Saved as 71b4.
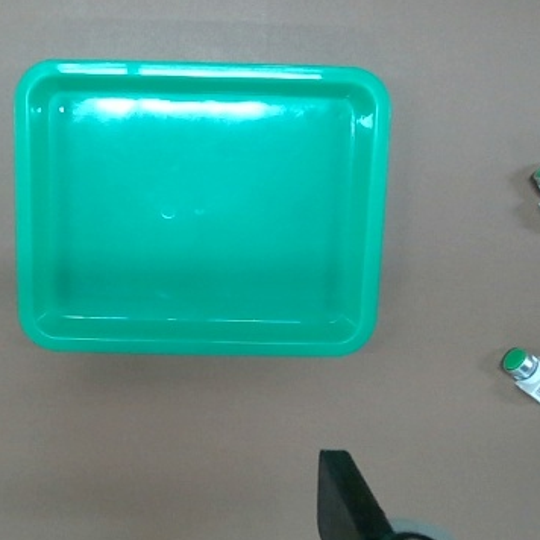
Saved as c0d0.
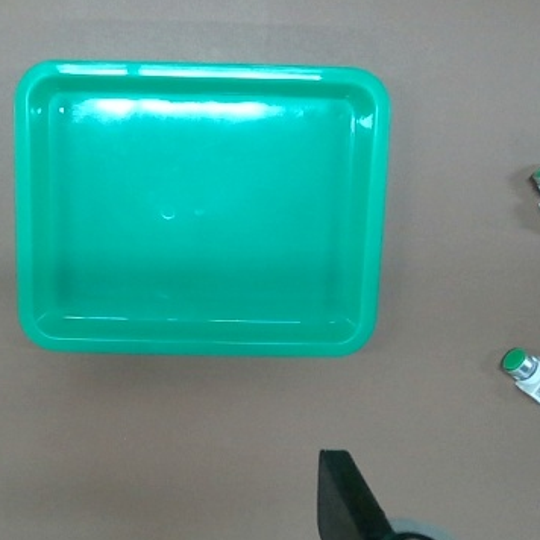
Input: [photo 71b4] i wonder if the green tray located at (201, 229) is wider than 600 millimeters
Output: no
